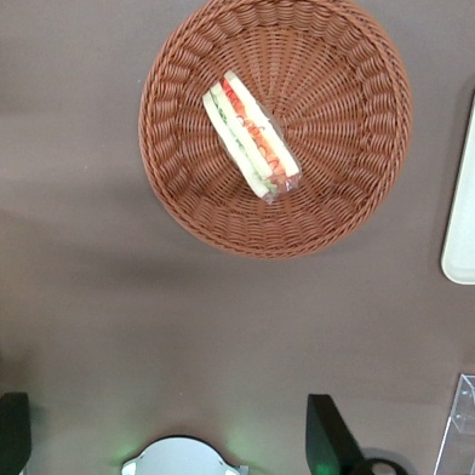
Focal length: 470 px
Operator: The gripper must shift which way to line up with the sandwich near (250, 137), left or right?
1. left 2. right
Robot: 2
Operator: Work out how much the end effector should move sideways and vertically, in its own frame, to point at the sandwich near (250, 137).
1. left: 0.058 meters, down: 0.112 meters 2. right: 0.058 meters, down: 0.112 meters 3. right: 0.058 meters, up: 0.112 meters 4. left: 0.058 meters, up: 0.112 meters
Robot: 3
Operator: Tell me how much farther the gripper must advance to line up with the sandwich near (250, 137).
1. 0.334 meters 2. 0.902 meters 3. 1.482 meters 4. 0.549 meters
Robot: 1
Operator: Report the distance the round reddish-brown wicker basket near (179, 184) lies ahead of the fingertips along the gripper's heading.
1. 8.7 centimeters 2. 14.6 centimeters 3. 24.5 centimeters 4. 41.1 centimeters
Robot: 4
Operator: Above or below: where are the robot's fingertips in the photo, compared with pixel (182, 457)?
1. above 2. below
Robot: 1
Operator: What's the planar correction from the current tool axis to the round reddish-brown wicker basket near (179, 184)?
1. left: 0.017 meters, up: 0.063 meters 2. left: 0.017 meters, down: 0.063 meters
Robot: 1
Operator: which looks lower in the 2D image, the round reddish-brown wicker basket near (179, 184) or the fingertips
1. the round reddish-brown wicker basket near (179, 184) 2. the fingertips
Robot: 2
